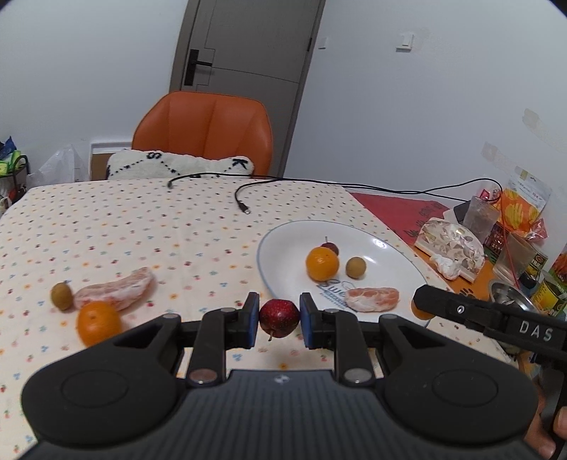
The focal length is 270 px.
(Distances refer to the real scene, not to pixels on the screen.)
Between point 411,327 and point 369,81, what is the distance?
1.323 m

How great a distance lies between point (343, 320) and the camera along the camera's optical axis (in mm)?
97

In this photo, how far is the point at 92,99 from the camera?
1102 millimetres

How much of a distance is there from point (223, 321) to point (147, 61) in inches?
65.50

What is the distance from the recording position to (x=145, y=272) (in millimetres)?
232

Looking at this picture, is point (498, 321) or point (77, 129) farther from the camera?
point (77, 129)

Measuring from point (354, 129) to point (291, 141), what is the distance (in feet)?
2.199

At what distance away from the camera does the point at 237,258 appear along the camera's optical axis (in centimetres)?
31.1

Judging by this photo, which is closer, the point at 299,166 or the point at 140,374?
the point at 140,374

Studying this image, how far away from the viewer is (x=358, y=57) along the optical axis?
1114 millimetres

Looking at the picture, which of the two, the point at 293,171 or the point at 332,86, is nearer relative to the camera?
the point at 332,86

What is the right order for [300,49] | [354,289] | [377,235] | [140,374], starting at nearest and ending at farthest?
1. [140,374]
2. [354,289]
3. [377,235]
4. [300,49]

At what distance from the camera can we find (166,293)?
237 mm

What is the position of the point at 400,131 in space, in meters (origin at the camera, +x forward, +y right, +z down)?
(0.965, 0.498, -0.443)

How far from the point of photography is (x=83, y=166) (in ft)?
3.945

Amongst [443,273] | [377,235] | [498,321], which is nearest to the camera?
[498,321]

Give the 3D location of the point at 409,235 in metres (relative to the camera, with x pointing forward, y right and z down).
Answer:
(0.487, 0.256, -0.002)

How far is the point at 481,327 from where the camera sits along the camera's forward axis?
10.4 cm

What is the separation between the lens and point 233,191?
1.556 feet

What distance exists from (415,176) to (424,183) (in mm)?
54

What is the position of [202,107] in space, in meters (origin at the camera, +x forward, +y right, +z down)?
(0.787, -0.269, -0.437)

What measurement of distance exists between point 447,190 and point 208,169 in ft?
2.663

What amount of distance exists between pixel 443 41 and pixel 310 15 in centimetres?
105.7
